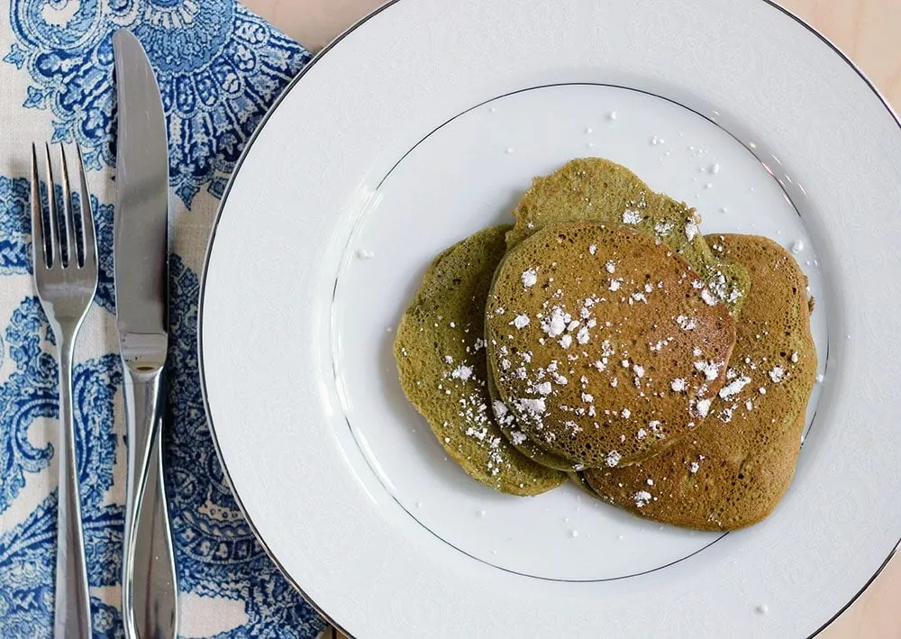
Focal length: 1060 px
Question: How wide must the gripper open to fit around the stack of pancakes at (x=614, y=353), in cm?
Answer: 14.2

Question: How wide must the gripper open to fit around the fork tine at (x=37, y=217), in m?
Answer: 0.004

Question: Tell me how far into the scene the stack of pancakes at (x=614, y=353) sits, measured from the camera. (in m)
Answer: 0.356

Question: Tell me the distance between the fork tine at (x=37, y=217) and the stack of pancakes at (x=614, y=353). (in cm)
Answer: 21.2

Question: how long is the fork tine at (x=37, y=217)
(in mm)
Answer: 46

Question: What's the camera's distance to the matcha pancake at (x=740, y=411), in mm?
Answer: 372

